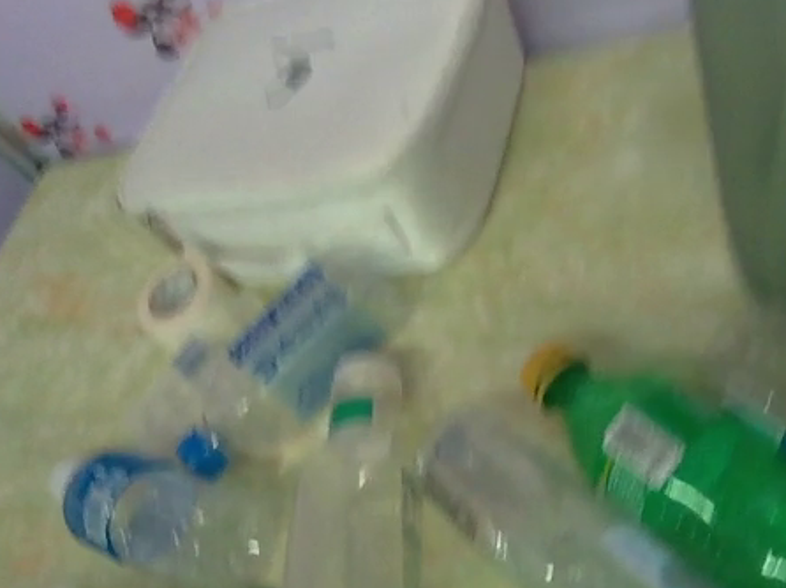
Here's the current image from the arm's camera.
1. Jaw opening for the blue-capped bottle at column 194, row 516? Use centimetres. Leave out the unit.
8.2
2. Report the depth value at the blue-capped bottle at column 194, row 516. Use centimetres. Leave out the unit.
36.8
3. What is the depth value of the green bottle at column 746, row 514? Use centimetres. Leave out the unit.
25.6
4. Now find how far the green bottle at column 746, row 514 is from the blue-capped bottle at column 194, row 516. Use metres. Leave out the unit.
0.267
